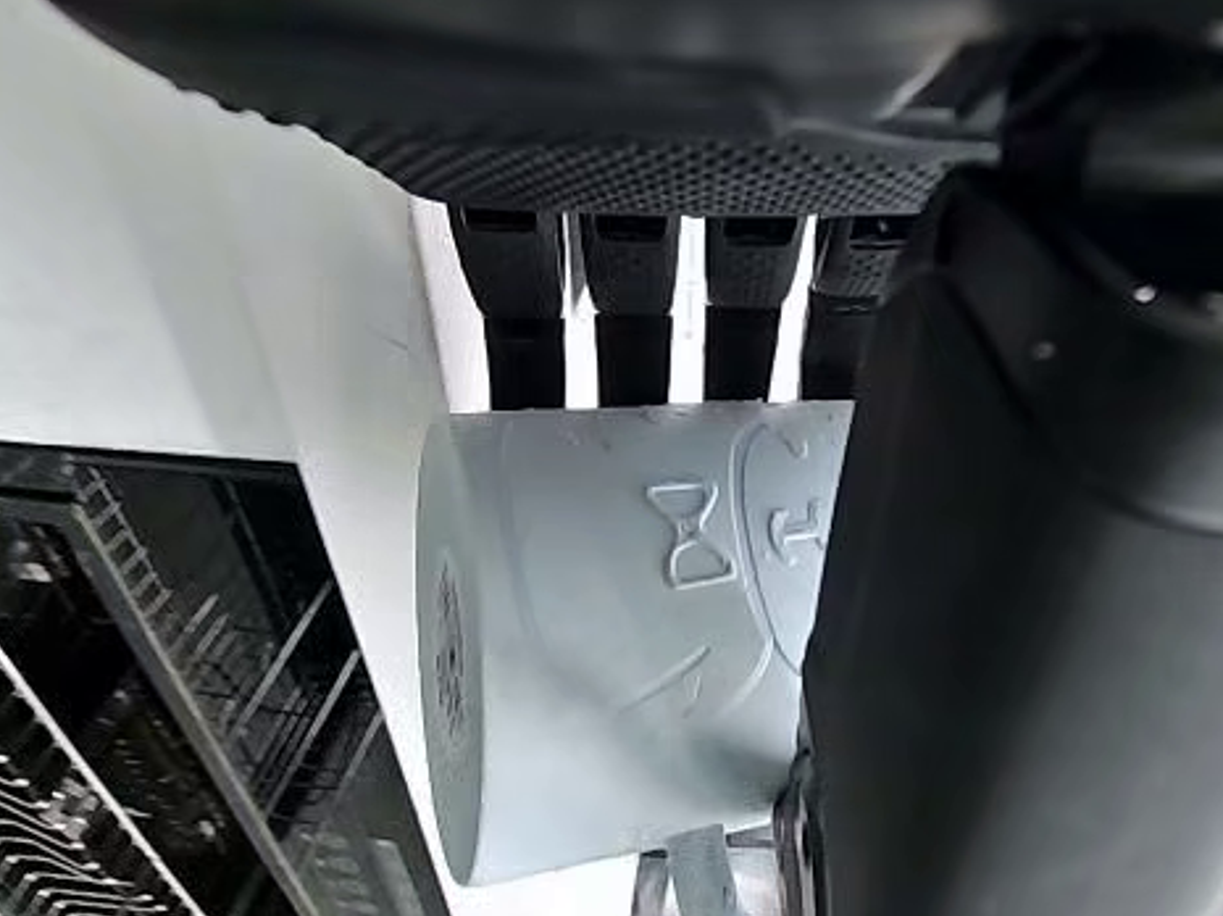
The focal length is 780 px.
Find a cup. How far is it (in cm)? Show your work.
Location: (608, 654)
Endpoints: (629, 409), (649, 848)
Apparent size = sqrt((649 - 629)**2 + (848 - 409)**2) = 439 px
Real size ~ 6.2 cm
Depth = focal length * real size / apparent size = 780 * 6.2 / 439 = 11.0 cm
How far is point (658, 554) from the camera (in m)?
0.108
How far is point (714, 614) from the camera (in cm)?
10.6
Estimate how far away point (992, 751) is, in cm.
5.2
